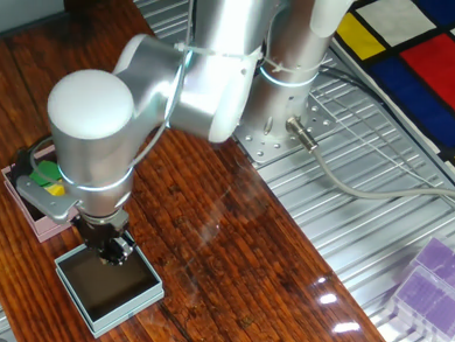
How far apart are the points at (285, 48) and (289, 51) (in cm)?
1.1
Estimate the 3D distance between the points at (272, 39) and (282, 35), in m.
0.031
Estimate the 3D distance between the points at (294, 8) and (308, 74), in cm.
16.2
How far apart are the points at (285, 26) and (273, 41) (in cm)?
4.6
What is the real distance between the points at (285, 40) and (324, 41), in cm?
7.3
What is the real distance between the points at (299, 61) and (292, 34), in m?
0.063
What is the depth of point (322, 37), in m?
0.979
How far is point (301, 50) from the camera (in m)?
1.000
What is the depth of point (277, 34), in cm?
100.7
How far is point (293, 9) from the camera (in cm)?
94.2
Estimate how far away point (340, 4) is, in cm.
90.6
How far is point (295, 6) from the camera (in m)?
0.930
